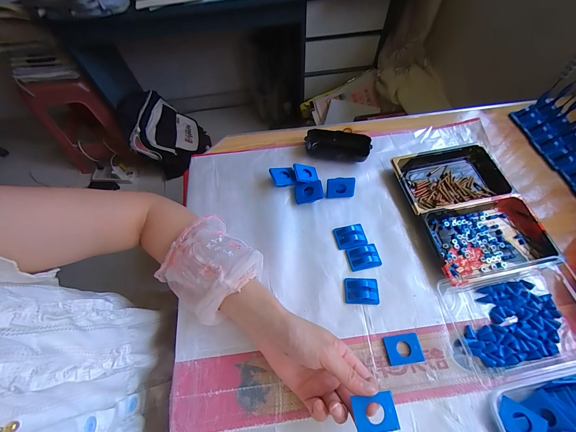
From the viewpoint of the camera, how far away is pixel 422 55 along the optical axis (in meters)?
1.053

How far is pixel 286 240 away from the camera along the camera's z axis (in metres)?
0.403

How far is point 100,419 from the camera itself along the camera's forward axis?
0.909 feet

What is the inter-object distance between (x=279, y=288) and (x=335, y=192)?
0.575ft

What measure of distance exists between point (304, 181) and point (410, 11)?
0.975 m

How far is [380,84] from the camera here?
3.577 feet

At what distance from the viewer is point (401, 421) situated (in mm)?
296

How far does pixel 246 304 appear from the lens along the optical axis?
0.311 m

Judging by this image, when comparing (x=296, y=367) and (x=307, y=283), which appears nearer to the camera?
(x=296, y=367)

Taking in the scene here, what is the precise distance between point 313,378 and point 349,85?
1173mm

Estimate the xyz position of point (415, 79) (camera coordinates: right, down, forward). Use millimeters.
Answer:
(515, -551, 1083)

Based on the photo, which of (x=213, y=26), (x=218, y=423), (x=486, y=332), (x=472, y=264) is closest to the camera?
(x=218, y=423)

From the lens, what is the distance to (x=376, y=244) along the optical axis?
39.8 cm

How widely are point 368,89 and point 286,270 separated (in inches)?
40.94

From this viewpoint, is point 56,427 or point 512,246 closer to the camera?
point 56,427

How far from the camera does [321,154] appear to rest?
18.93 inches

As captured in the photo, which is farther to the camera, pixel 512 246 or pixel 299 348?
pixel 512 246

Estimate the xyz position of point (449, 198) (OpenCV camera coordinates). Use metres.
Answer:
(0.256, -0.028, 0.426)

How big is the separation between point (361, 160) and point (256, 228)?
21.2cm

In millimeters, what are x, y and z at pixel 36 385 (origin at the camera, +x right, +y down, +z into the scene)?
(-214, 145, 227)

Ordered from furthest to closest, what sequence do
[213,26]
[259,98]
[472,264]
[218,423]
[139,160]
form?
[259,98] → [139,160] → [213,26] → [472,264] → [218,423]

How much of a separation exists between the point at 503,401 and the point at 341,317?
0.627 ft

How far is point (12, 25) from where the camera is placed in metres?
0.960
